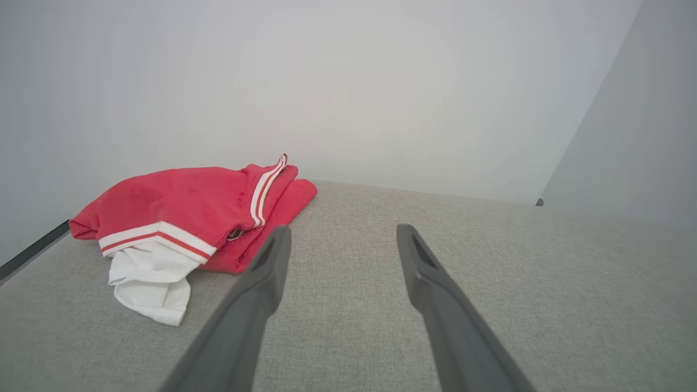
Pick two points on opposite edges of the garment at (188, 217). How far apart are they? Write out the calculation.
Physical size ≈ 19.7 cm
Edge pixels: (109, 284), (253, 164)
Apparent size = √((253 − 109)² + (284 − 164)²) = 187 px
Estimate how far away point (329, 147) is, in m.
0.676
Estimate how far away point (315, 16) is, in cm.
54.1
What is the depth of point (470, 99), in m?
0.620
